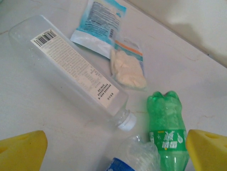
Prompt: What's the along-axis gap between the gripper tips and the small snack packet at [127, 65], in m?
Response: I'd say 0.201 meters.

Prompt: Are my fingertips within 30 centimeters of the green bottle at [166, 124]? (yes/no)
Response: yes

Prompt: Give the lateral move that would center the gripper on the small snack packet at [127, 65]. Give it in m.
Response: Maybe 0.025 meters to the right.

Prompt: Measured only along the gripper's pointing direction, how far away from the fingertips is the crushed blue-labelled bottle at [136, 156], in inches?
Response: Approximately 2.1 inches.

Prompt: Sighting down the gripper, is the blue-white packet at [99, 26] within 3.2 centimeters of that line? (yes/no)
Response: no

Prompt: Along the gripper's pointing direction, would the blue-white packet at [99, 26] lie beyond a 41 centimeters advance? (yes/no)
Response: no

